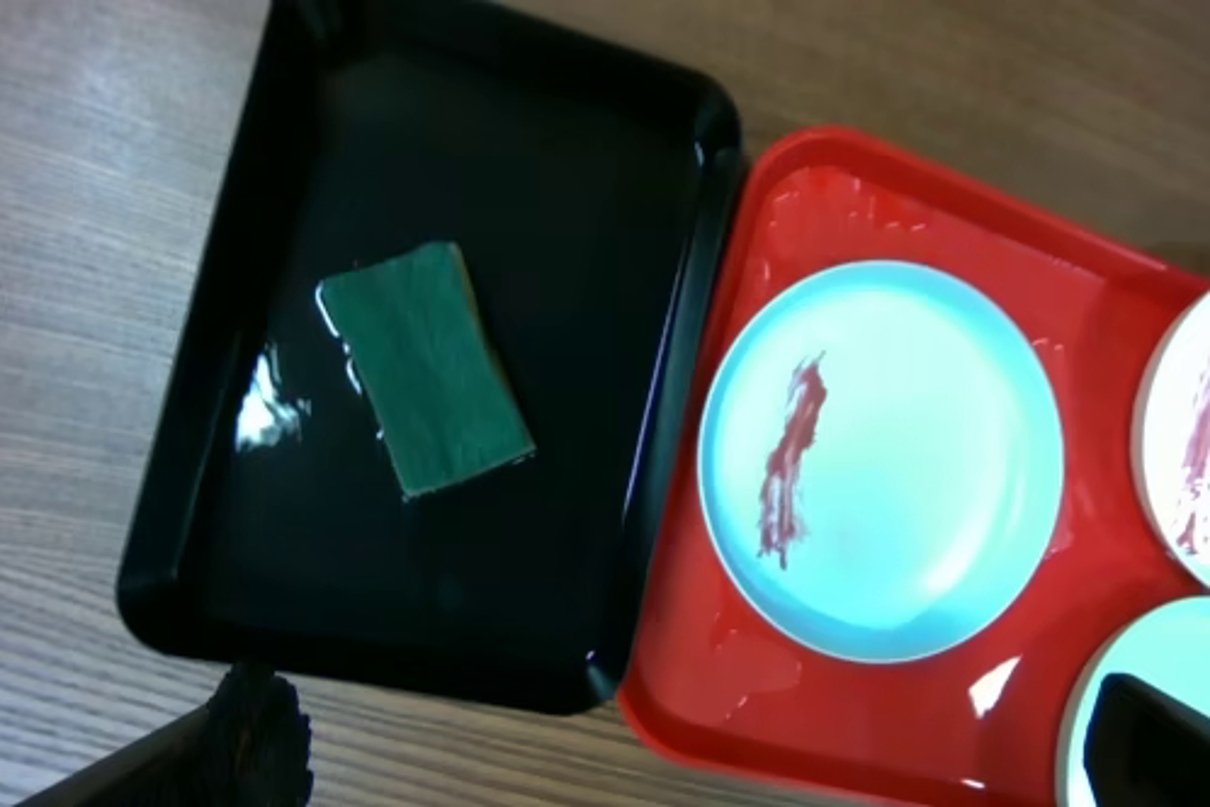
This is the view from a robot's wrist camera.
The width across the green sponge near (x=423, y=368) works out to 0.050 m.
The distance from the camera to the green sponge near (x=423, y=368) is 0.309 m.
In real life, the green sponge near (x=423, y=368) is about 0.090 m long.
